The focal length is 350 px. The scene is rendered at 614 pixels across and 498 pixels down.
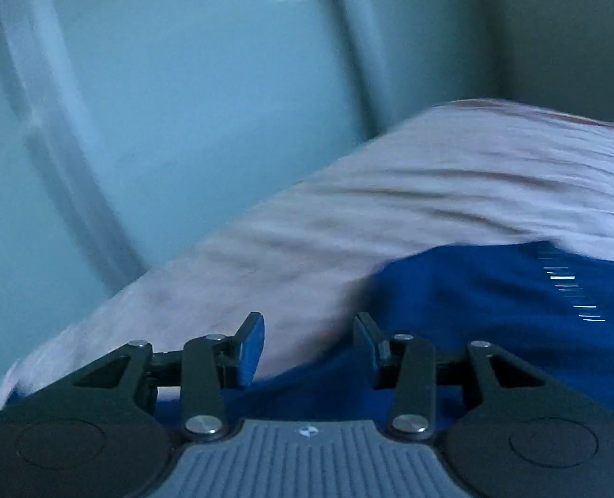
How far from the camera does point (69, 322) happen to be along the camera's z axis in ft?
2.065

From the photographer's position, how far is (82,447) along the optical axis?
0.044 m

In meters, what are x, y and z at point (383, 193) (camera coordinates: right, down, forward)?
(0.088, -0.064, 0.395)

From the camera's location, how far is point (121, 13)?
502 millimetres

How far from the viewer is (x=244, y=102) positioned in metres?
0.724

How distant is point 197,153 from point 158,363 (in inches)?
27.11

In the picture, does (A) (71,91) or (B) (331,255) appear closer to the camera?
(B) (331,255)

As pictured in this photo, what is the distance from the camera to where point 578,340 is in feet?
0.515

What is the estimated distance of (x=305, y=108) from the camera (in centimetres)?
81.5

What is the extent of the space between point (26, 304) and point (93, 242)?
0.212 metres

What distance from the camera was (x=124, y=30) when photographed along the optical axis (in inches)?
20.50

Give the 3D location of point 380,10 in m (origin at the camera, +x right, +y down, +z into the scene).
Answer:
(0.204, -0.663, 0.801)

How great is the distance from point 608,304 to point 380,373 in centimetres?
21.4

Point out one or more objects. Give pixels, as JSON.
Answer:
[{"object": "blue garment", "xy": [500, 323]}]

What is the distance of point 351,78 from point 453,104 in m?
0.329

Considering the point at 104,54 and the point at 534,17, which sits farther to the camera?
the point at 534,17

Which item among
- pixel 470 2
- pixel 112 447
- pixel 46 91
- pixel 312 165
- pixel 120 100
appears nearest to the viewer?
pixel 112 447

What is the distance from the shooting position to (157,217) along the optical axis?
695 mm
